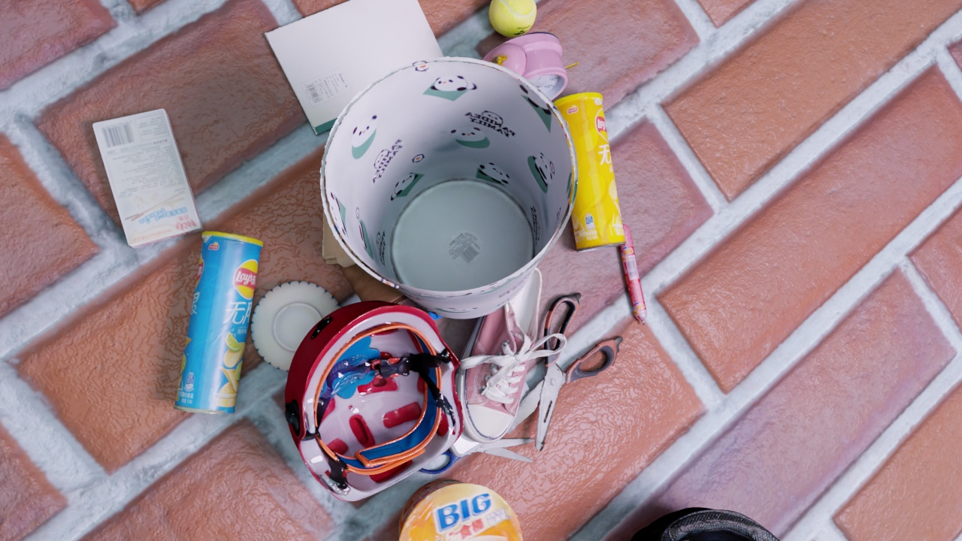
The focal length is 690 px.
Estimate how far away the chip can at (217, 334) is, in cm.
82.7
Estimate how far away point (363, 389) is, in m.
0.736
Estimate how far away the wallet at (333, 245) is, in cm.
85.5
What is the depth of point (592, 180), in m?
0.925
